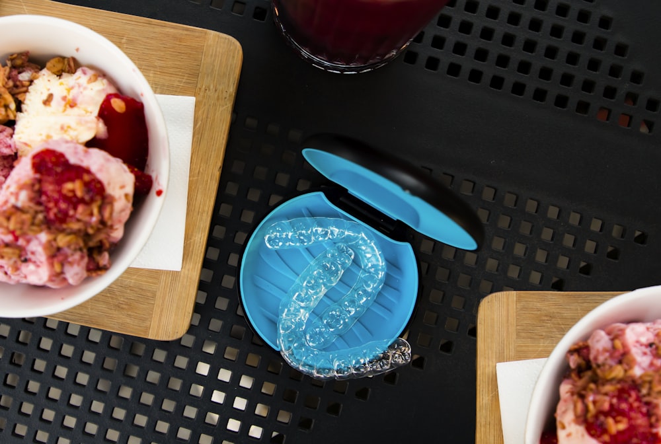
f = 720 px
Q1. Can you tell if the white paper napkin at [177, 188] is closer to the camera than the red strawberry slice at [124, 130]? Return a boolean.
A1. False

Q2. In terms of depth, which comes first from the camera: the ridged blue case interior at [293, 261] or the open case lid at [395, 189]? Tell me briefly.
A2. The nearer one is the open case lid.

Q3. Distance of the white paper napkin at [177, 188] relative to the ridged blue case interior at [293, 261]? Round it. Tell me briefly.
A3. They're about 0.07 meters apart.

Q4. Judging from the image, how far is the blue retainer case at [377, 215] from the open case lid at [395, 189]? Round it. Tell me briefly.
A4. roughly 0.06 meters

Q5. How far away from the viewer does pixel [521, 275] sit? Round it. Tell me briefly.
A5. 0.36 meters or so.

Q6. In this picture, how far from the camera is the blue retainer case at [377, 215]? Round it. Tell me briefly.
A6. The depth is 0.34 meters.

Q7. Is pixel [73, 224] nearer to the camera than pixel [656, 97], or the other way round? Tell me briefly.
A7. Looks like pixel [73, 224].

